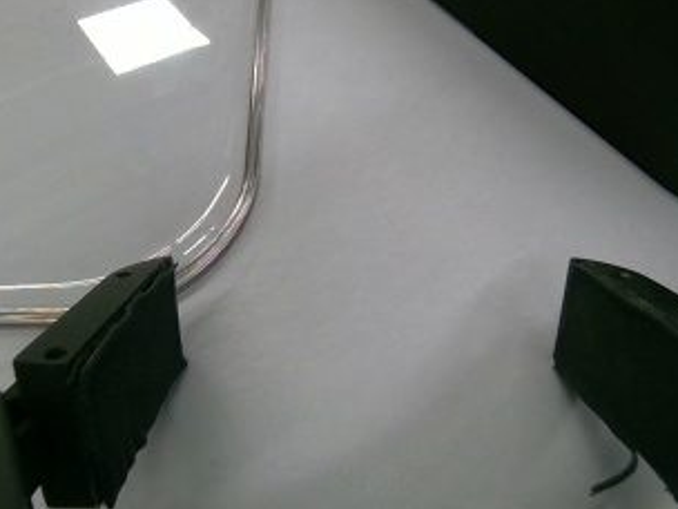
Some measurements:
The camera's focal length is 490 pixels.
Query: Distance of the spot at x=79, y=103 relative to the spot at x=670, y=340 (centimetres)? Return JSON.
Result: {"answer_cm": 15.3}
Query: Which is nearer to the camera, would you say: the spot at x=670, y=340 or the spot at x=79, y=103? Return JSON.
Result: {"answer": "spot at x=670, y=340"}
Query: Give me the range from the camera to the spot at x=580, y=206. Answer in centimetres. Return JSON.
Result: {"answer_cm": 12.6}
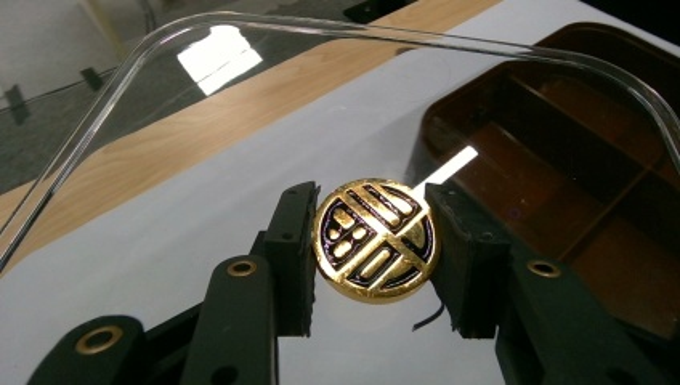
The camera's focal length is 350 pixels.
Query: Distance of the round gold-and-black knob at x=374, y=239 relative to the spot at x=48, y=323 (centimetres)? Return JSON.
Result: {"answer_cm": 25.5}
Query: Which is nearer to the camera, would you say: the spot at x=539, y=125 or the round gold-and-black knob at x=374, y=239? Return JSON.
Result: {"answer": "round gold-and-black knob at x=374, y=239"}
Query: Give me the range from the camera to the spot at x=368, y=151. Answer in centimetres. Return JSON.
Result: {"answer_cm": 31.1}
